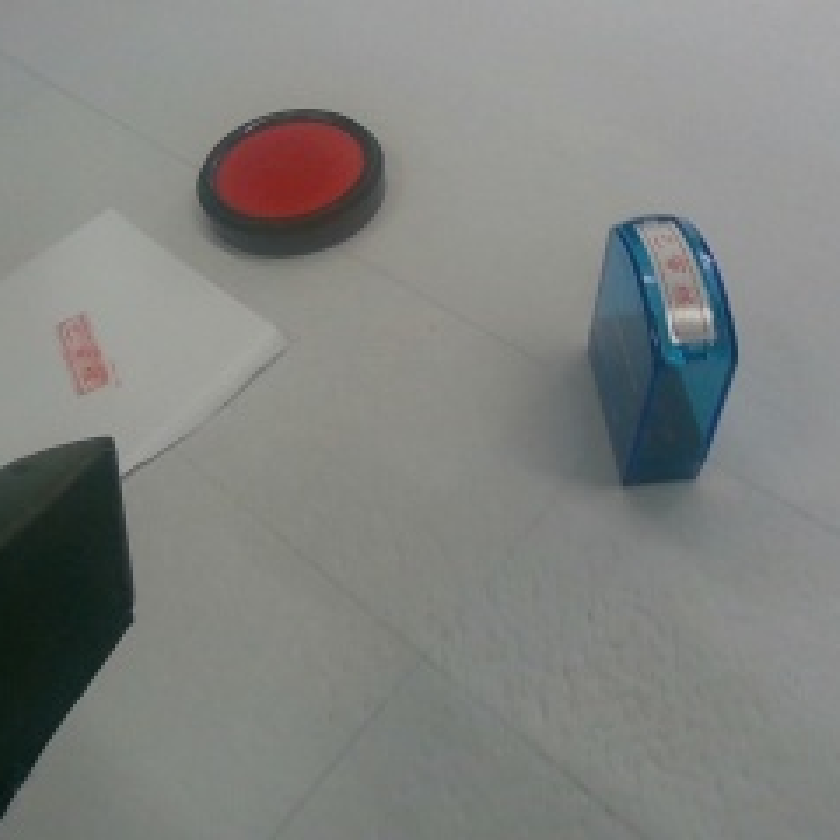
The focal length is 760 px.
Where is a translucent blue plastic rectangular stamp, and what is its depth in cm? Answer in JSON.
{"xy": [663, 348], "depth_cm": 17.0}
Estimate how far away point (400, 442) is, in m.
0.224
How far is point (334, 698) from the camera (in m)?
0.186
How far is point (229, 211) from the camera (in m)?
0.268
